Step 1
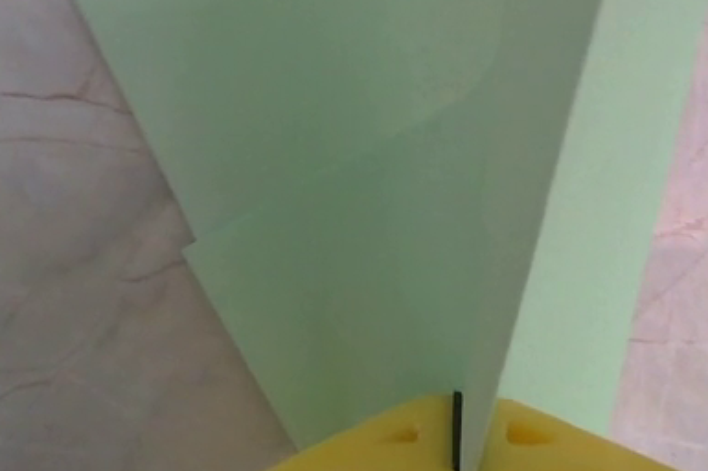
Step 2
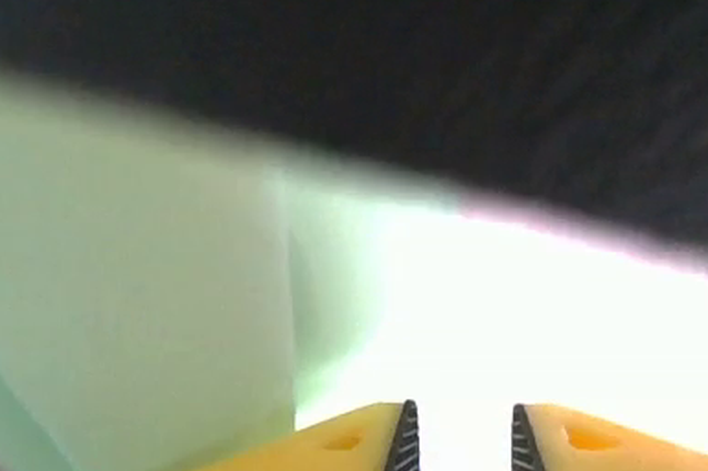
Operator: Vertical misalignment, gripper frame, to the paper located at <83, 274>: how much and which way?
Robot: Up: 0.031 m
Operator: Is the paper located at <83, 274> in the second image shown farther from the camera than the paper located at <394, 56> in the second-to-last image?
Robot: No
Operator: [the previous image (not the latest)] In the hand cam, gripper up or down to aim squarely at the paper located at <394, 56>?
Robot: Up
